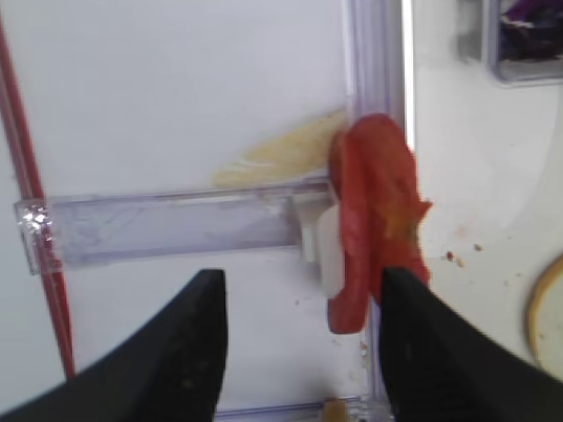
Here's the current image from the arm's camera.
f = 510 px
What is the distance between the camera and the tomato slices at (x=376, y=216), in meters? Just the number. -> 0.222
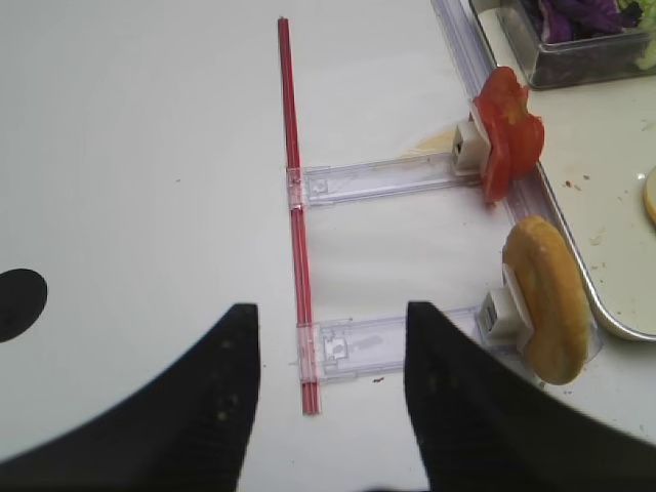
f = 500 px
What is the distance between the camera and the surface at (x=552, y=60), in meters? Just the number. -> 0.417
